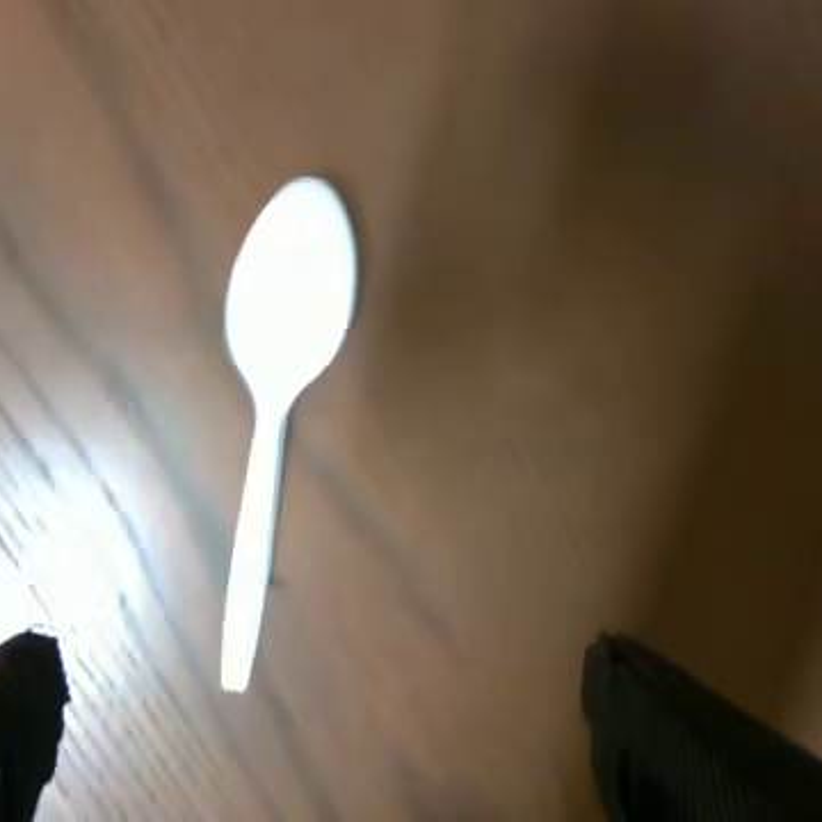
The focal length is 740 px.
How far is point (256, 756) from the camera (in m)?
0.265
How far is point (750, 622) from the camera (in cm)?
26.7
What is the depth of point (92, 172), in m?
0.241
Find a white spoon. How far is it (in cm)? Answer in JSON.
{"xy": [293, 277], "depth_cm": 24.0}
